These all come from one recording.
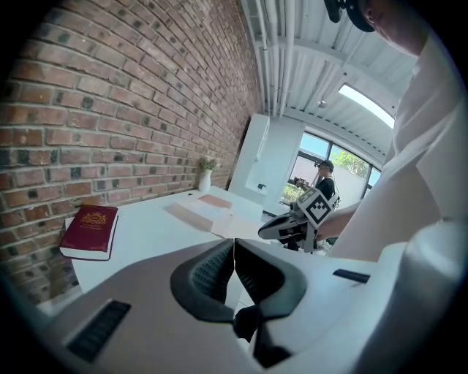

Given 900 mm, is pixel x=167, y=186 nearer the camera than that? Yes
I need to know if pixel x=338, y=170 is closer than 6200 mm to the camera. Yes
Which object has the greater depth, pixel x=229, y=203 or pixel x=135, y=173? pixel x=229, y=203
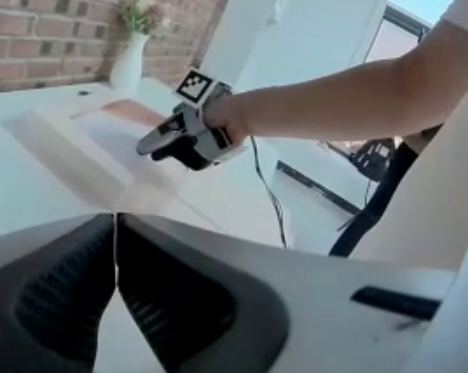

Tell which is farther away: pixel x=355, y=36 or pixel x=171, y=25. pixel x=355, y=36
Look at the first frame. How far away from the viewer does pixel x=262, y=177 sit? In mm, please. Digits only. 2980
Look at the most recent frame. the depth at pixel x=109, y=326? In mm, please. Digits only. 291
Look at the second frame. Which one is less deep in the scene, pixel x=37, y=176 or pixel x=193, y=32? pixel x=37, y=176
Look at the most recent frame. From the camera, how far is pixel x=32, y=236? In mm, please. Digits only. 79
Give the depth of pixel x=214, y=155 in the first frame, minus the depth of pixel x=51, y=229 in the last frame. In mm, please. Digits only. 1042
